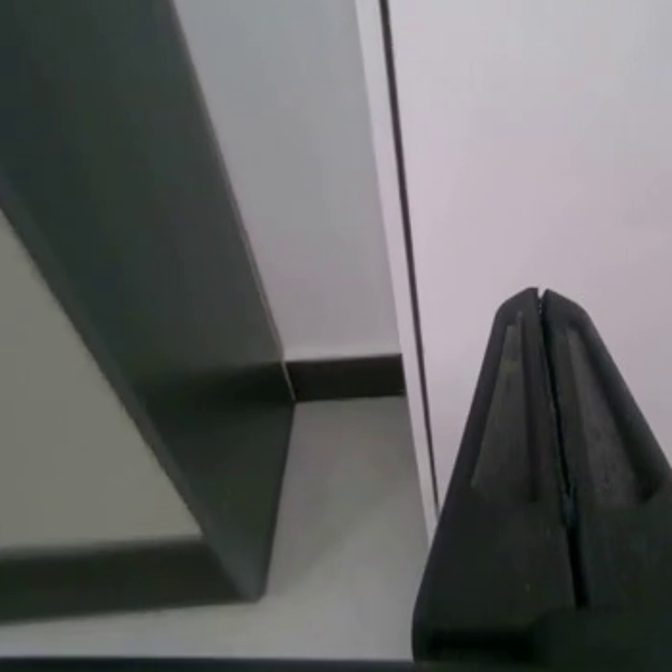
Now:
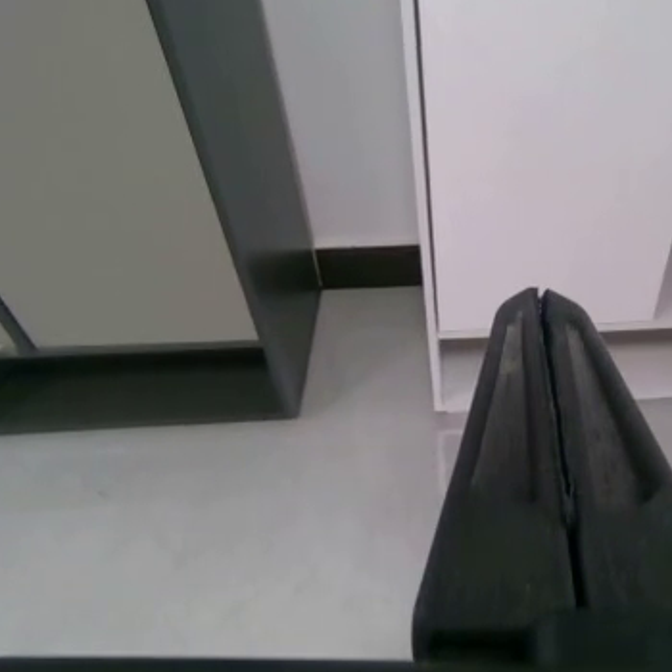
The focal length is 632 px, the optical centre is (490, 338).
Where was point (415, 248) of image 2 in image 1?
[400, 354]
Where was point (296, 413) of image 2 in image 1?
[261, 591]
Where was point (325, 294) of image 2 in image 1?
[300, 409]
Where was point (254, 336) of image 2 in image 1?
[196, 529]
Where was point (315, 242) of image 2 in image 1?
[285, 354]
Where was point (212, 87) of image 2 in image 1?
[110, 239]
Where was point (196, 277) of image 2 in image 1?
[109, 475]
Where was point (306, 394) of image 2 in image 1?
[273, 560]
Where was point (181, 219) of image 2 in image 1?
[77, 417]
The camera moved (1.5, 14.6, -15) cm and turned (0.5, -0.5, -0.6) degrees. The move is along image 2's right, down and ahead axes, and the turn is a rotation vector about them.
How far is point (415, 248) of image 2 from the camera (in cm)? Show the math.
Match in image 1: (400, 354)
Lens distortion: small
Without the rotation = (400, 354) rotated by (-0.5, 0.5, 0.6) degrees = (405, 359)
Parallax in y = 359 - 248 = 111 px
Pixels from centre = 359 - 338 = 21 px
Depth = (focal length * move down - pixels from centre * move ahead) / parallax = (632 * 14.6 - 21 * (-15)) / 111 = (9227.2 - (-315)) / 111 = 9542.2 / 111 = 86.0 cm
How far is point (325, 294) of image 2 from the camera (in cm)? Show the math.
Match in image 1: (300, 409)
Lens distortion: small
Without the rotation = (300, 409) rotated by (-0.5, 0.5, 0.6) degrees = (305, 412)
Parallax in y = 412 - 294 = 118 px
Pixels from centre = 412 - 338 = 74 px
Depth = (focal length * move down - pixels from centre * move ahead) / parallax = (632 * 14.6 - 74 * (-15)) / 118 = (9227.2 - (-1110)) / 118 = 10337.2 / 118 = 87.6 cm
